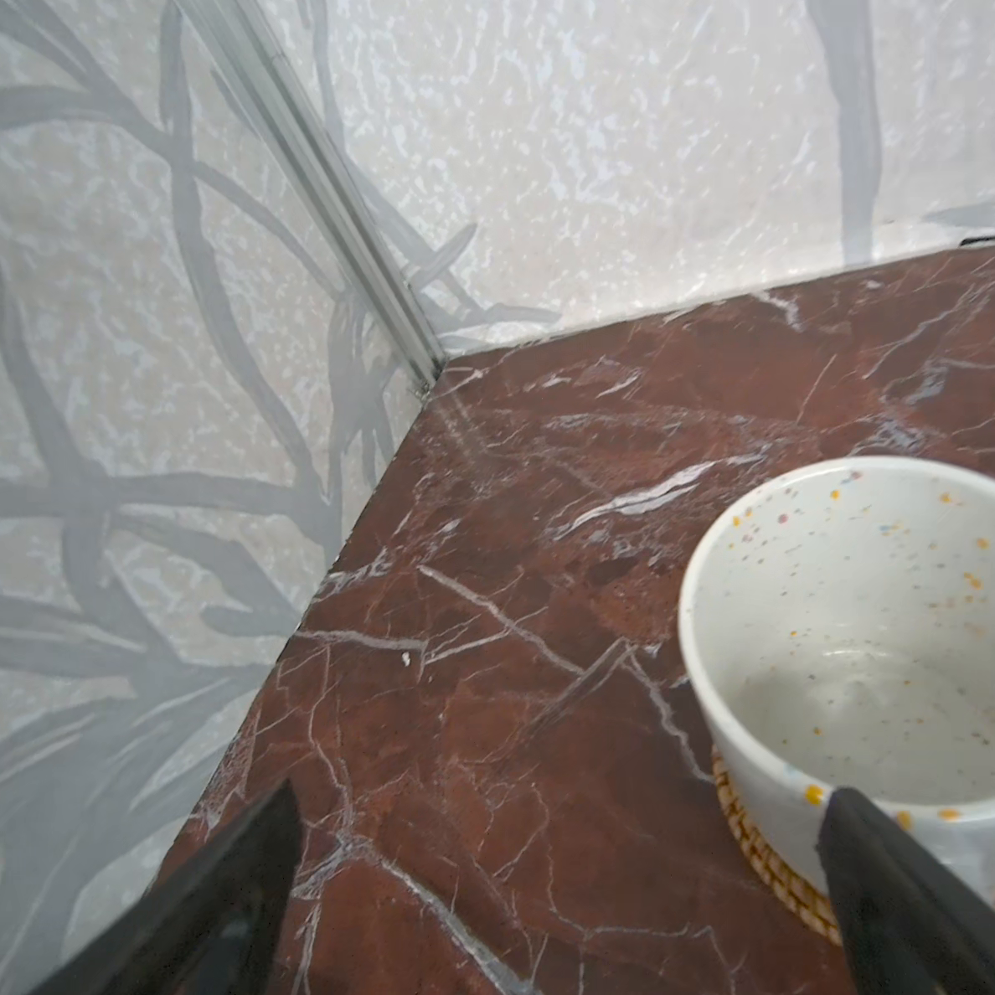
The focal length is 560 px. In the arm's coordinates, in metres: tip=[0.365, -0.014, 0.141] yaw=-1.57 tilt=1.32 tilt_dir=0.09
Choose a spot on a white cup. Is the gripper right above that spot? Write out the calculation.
White cup: pixel (910, 640)
Where the gripper would land: (696, 982)
Error right in the picture ≈ 0.093 m
Error up in the picture ≈ 0.076 m
Picture right, in the arm's axes = (cos(yaw), sin(yaw)) = (cos(-1.57), sin(-1.57)) = (0.001, -1.000)
Picture up, in the arm's axes = (-sin(yaw), cos(yaw)) = (1.000, 0.001)
Move = error right × picture right + error up × picture up = 0.093 × (0.001, -1.000) + 0.076 × (1.000, 0.001) = (0.076, -0.093) m
New position = tip + move = (0.365, -0.014) + (0.076, -0.093) = (0.441, -0.107) m
Distance to move = √(0.076² + (-0.093)²) = 0.120 m
Lined up (within 0.02 m)? 0.120 ≥ 0.02, so no
